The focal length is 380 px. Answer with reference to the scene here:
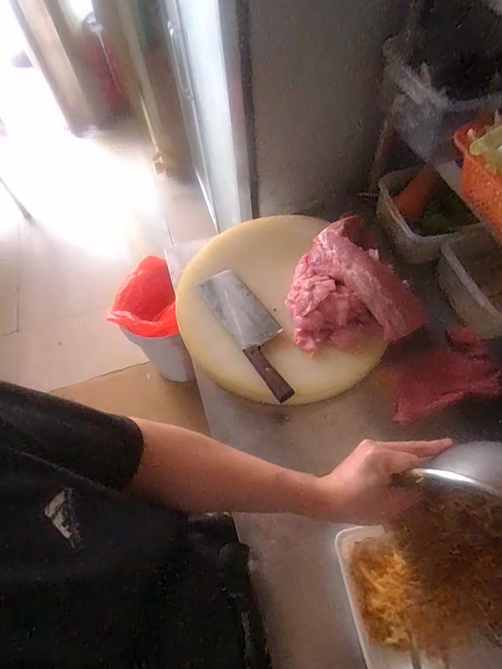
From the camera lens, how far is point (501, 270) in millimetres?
687

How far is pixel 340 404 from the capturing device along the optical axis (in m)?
0.656

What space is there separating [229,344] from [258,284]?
237 mm

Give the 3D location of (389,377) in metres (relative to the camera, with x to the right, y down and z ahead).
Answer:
(0.241, 0.075, 0.655)

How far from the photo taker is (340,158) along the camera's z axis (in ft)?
2.878

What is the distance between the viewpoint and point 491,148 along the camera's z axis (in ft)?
1.508

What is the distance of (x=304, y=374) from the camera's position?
648 millimetres

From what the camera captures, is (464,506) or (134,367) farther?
(134,367)

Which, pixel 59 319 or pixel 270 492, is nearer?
pixel 270 492

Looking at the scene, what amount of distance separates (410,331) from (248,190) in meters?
0.562

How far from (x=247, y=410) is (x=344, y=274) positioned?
0.962 ft

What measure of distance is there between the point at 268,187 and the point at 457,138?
516mm

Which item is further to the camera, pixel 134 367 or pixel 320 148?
pixel 134 367

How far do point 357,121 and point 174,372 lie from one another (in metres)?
1.101

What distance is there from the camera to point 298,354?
663 mm

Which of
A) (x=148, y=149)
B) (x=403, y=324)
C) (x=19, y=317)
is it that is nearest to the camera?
(x=403, y=324)

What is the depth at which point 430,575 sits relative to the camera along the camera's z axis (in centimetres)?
42.0

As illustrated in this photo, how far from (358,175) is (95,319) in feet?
4.589

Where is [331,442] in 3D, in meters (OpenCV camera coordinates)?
(0.136, 0.182, 0.635)

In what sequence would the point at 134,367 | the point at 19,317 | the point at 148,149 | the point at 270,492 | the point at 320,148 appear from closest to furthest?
the point at 270,492
the point at 320,148
the point at 134,367
the point at 19,317
the point at 148,149

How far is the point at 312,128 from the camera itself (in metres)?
0.846

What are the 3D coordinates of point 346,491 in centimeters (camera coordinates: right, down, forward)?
(9.8, 16.1, 38.6)

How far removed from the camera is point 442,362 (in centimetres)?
65.3
